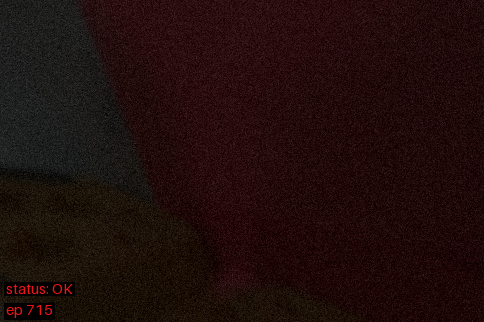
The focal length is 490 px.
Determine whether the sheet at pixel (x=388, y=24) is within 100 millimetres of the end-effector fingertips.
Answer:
yes
